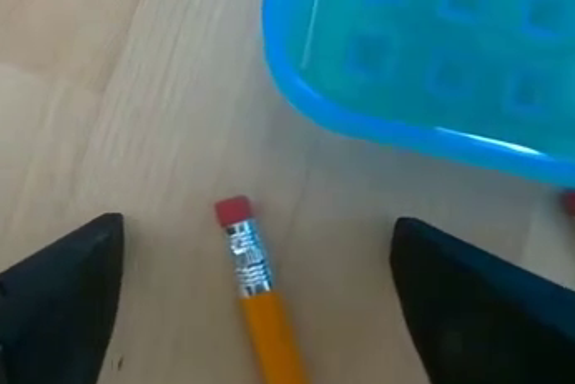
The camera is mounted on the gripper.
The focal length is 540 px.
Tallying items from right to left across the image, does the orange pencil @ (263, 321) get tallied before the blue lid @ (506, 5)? no
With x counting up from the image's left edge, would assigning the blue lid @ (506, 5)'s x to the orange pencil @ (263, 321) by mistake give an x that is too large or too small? too large
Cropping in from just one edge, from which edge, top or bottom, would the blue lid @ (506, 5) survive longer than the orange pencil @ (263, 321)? bottom
